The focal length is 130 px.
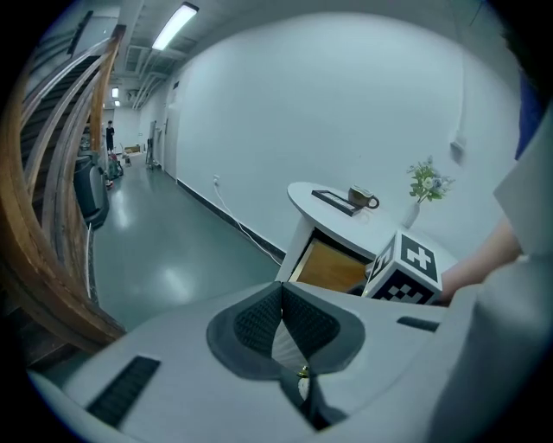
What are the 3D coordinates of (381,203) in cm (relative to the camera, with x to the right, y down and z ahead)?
(59.4, -9.4, 63.8)

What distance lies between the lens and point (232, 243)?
3.834 ft

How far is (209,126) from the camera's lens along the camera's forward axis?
1.132 meters

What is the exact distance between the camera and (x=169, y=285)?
0.654m

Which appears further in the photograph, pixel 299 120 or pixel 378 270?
pixel 299 120

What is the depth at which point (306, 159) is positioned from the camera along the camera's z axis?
0.783 meters

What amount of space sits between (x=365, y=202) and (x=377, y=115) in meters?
0.537

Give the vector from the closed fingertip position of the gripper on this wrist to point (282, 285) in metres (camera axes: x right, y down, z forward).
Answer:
(-0.005, 0.000, -0.011)

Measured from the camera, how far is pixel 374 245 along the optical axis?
23.5 centimetres

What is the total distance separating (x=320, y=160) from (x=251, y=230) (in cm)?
84.9

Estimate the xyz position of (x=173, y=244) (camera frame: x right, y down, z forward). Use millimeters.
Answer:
(-905, 211, 931)

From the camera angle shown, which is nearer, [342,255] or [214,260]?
[342,255]

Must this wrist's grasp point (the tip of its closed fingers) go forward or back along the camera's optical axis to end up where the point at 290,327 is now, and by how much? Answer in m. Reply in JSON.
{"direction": "back", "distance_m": 0.023}

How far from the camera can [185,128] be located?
4.543ft

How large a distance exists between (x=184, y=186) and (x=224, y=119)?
1.276 m

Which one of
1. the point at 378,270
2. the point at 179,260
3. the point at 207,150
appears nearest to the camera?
the point at 378,270

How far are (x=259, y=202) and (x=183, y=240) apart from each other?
2.517 ft

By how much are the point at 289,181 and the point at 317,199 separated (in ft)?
1.768

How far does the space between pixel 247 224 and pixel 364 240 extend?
110.7 centimetres

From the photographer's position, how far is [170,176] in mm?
2025

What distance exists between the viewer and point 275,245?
1135mm

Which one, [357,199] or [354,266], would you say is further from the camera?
[357,199]

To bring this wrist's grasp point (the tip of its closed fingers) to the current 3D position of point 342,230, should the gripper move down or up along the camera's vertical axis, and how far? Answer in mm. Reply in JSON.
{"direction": "up", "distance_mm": 31}

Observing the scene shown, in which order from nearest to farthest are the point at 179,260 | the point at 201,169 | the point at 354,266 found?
the point at 354,266, the point at 179,260, the point at 201,169

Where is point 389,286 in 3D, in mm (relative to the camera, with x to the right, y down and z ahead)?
(112, 68, 100)

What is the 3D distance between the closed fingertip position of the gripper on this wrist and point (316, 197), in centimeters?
34.1

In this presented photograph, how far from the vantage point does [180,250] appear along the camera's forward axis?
35.87 inches
